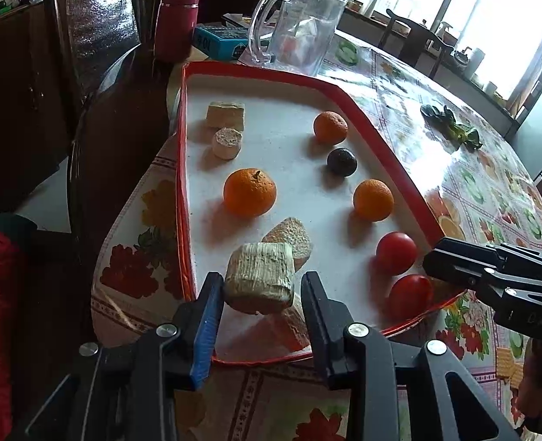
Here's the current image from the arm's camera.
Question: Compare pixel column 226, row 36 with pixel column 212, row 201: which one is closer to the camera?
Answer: pixel column 212, row 201

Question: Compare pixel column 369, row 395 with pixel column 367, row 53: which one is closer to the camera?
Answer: pixel column 369, row 395

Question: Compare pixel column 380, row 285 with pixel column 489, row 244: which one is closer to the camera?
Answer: pixel column 380, row 285

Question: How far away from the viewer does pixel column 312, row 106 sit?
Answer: 12.3 inches

